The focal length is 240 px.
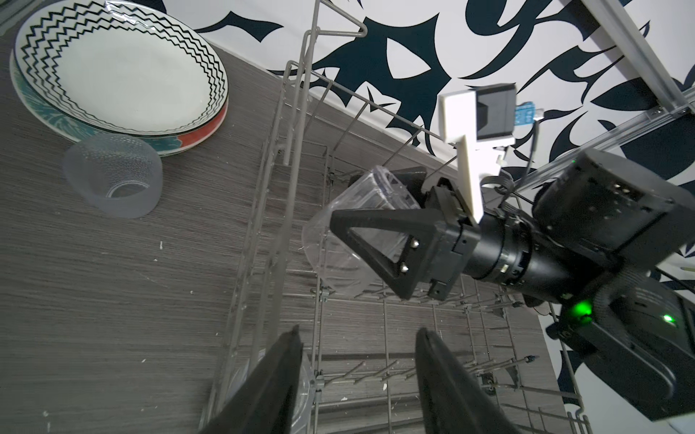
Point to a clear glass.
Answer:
(339, 255)

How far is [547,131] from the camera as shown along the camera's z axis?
67.8 centimetres

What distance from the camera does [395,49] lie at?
0.503 metres

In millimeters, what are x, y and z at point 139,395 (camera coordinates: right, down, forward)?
(-219, 178, 248)

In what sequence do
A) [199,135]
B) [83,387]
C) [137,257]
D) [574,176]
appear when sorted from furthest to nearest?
[199,135], [137,257], [83,387], [574,176]

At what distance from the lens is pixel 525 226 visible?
0.204 m

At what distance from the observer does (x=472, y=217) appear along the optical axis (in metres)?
0.178

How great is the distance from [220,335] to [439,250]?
0.940 feet

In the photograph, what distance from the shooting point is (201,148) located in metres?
0.378

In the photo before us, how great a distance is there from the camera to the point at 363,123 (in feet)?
2.010

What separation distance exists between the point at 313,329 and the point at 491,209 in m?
0.274

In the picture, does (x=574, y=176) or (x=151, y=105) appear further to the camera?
(x=151, y=105)

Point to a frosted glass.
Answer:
(113,179)

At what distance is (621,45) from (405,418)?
0.757 meters

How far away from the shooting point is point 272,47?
1.607 feet

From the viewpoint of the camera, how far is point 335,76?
0.547 metres

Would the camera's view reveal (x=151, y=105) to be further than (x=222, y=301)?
Yes

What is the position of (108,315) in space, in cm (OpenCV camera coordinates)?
(-26.3, 10.7, 25.8)

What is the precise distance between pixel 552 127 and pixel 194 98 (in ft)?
2.782
